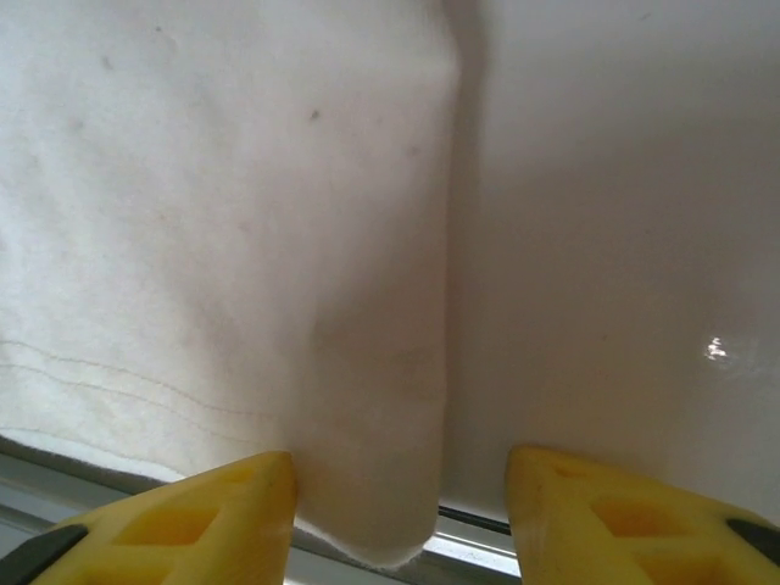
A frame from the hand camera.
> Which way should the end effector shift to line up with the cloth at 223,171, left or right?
Left!
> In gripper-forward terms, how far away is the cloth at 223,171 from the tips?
About 0.019 m.
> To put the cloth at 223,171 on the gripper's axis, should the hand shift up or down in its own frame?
Up.
